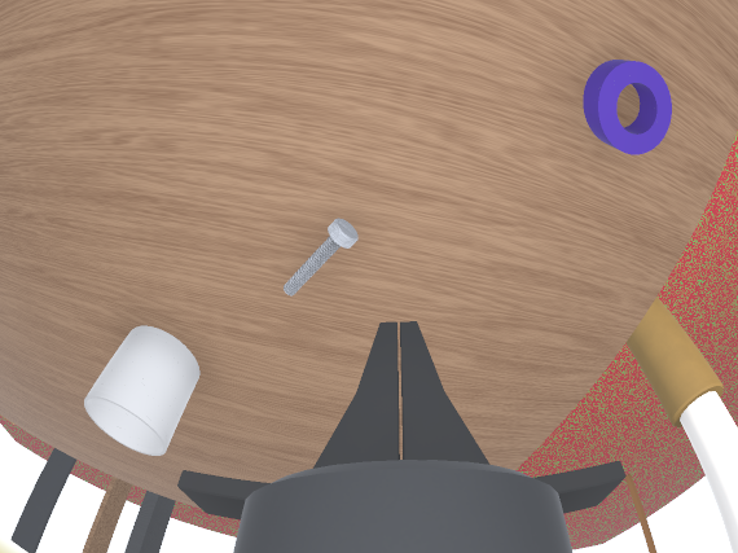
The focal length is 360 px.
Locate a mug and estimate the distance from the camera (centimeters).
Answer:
(145, 390), 24.7 centimeters

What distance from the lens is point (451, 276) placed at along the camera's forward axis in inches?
9.76

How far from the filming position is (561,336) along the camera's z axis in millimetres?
273

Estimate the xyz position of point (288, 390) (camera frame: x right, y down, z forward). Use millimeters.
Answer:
(-78, 108, 327)

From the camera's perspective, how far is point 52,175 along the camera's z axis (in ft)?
0.702

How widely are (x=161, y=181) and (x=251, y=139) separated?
77 mm

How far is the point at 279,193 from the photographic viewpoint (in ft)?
0.727

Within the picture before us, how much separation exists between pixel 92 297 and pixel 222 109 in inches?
9.27

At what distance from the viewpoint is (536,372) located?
298 millimetres

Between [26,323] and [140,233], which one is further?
[26,323]

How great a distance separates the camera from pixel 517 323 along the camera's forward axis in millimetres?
268

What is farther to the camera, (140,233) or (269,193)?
(140,233)

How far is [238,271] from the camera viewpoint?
0.256 m

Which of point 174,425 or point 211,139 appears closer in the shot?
point 211,139

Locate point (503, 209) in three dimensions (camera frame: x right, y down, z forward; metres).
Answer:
(0.085, -0.044, 0.218)

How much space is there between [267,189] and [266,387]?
0.198 metres

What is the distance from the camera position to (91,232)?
0.243 metres

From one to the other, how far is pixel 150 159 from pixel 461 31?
212 millimetres

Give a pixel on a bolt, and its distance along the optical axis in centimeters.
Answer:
(338, 237), 21.6 centimeters
